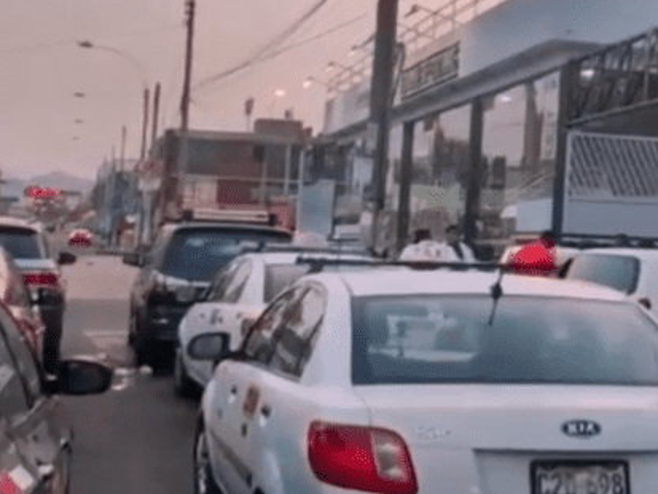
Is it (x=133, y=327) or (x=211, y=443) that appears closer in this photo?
(x=211, y=443)

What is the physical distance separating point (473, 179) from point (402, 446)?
1620 inches

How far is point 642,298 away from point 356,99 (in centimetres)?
4462

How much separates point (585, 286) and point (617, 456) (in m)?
1.65

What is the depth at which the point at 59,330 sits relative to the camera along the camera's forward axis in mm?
15717

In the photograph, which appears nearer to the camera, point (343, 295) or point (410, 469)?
point (410, 469)

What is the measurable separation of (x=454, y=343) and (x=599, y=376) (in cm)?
60

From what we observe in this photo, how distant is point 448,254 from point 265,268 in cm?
596

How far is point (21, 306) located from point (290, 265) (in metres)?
2.23

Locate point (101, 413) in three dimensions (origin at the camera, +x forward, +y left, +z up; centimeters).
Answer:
(1264, 191, -140)

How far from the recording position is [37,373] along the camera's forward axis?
5.84 meters

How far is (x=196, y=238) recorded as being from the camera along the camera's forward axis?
638 inches

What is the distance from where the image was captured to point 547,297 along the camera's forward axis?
6.14 m

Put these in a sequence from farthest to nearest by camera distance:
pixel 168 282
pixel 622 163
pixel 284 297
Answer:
pixel 622 163 > pixel 168 282 > pixel 284 297

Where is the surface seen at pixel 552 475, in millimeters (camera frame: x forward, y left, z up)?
(4962, -739, -758)

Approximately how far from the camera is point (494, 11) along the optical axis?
126 ft

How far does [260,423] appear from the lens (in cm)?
603

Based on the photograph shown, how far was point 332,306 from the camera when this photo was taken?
601 cm

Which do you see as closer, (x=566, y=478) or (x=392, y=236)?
(x=566, y=478)

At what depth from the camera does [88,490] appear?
9074mm

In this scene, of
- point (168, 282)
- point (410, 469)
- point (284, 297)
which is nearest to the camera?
point (410, 469)

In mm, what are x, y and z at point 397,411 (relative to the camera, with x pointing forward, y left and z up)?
(5073, -232, -558)

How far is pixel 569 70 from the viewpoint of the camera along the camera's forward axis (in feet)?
114
